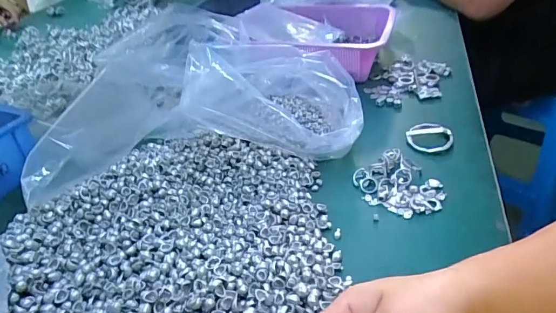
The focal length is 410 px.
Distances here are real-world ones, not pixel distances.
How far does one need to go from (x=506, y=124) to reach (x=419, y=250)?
0.967m

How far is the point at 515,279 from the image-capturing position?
0.915 feet

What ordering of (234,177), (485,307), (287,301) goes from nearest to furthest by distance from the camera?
1. (485,307)
2. (287,301)
3. (234,177)

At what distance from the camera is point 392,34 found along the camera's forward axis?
69.5cm

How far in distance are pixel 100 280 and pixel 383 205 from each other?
0.302m

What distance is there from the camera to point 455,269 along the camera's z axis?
0.280 m

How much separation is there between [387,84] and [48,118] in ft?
1.847

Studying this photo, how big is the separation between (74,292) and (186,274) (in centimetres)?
9.8

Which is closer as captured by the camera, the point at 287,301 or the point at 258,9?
the point at 287,301

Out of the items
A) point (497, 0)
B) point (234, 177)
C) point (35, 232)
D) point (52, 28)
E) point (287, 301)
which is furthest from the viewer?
point (52, 28)

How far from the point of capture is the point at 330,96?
1.920 feet

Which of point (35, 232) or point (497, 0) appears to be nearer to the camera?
point (35, 232)

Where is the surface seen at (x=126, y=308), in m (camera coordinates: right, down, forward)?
(-0.129, 0.130, 0.345)

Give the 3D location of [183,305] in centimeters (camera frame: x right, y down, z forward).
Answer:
(-8.2, 12.8, 35.0)

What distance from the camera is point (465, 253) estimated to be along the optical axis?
0.417 metres

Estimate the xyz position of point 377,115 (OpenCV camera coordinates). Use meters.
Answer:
(0.146, -0.061, 0.596)

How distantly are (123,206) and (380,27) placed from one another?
55.0cm

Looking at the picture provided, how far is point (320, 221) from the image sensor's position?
44.2cm

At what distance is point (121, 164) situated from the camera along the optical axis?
18.85 inches

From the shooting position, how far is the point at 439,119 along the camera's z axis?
567mm

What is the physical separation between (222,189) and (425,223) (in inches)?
9.36

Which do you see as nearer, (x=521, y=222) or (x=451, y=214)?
(x=451, y=214)

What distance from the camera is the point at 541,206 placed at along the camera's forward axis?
46.55 inches
